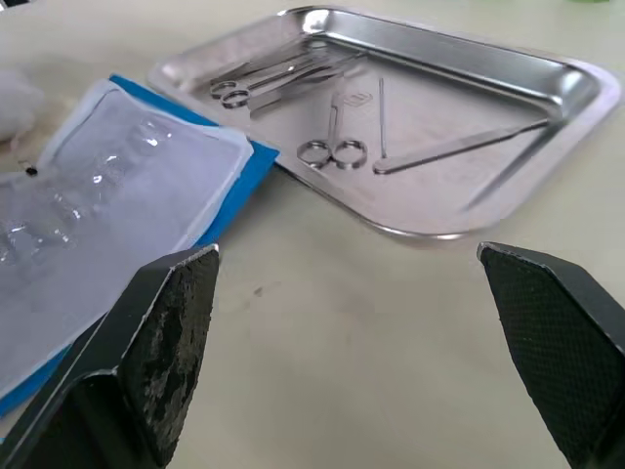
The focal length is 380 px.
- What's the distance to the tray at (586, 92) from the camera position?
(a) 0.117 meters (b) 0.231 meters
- b
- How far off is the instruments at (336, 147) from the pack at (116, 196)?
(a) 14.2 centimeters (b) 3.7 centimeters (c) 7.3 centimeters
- a
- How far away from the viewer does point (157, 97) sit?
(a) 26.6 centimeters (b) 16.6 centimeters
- a
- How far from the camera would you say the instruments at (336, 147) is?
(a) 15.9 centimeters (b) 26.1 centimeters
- b
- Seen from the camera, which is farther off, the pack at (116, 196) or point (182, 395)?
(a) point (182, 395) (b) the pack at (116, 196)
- b
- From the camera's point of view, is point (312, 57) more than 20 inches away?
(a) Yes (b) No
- b
